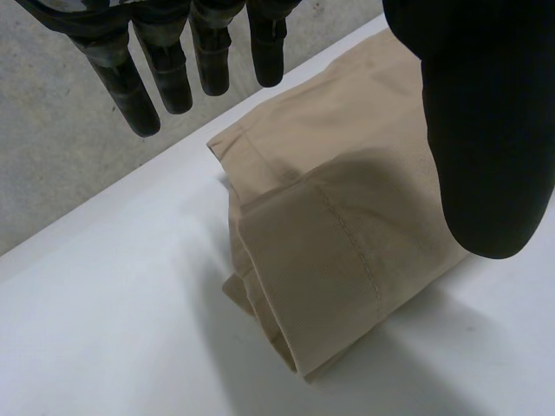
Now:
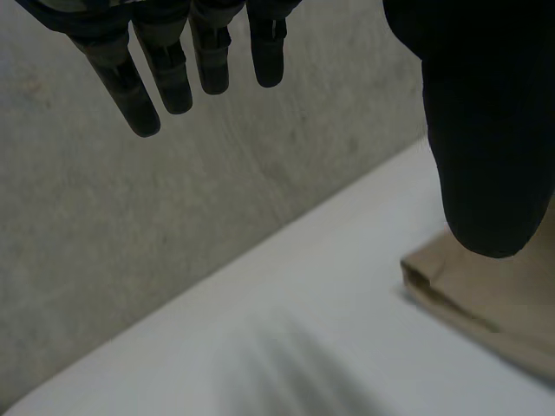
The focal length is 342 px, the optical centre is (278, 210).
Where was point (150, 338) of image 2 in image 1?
[107, 204]
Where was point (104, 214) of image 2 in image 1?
[38, 74]
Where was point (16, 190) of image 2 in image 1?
out of view
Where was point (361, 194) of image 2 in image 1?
[325, 60]
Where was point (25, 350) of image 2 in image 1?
out of view
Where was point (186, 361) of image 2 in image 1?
[143, 215]
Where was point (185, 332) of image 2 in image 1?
[142, 194]
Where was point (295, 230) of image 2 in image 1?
[255, 99]
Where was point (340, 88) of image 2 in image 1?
out of view
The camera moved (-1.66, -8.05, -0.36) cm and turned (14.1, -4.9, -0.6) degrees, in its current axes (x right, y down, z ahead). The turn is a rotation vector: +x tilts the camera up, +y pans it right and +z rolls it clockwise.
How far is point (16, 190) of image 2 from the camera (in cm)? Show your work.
Match in image 1: out of view, so can't triangulate
Depth by eye ≈ 51.7 cm
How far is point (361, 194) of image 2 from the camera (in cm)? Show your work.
Match in image 1: (325, 60)
Lens distortion: small
Without the rotation = (325, 60) rotated by (-14.1, 4.9, 0.6) degrees = (352, 151)
Disparity in y = 151 − 194 = -43 px
Pixels from centre = 151 − 210 = -59 px
Depth = (focal length × move down − pixels from centre × move ahead) ÷ disparity = (342 × (-8.05) − (-59) × (-0.36)) ÷ (-43) = (-2753.1 − 21.24) ÷ (-43) = -2774.34 ÷ (-43) = 64.5 cm
